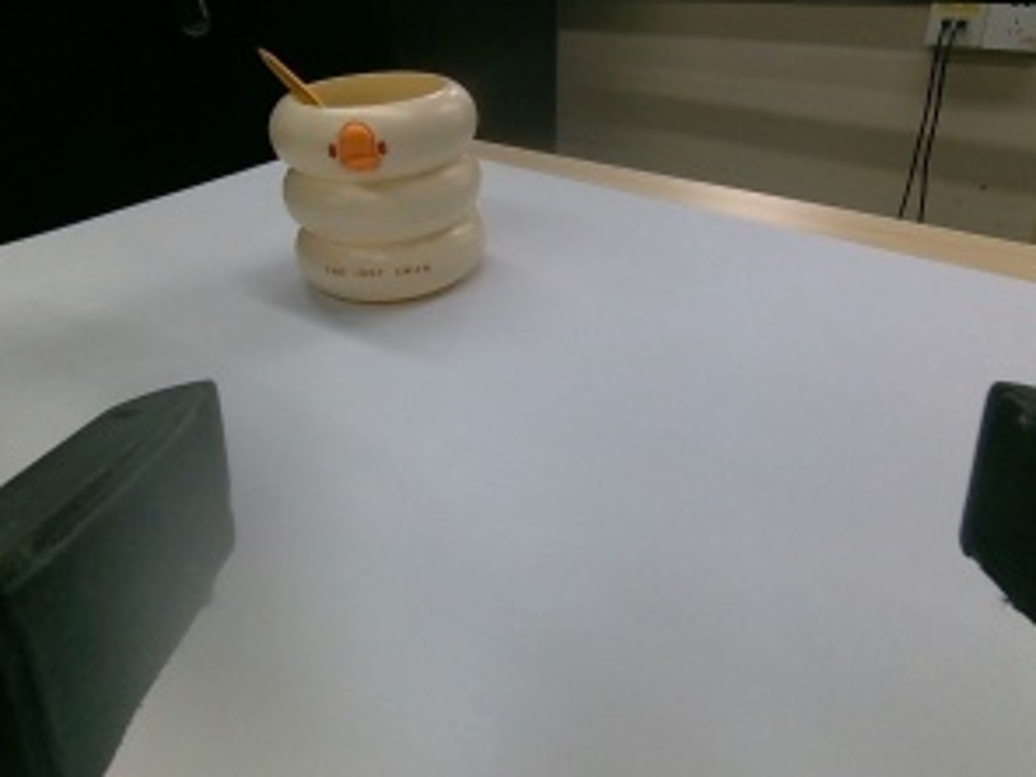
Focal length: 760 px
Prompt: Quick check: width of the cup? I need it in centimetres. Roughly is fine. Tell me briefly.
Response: Somewhere near 10 centimetres.

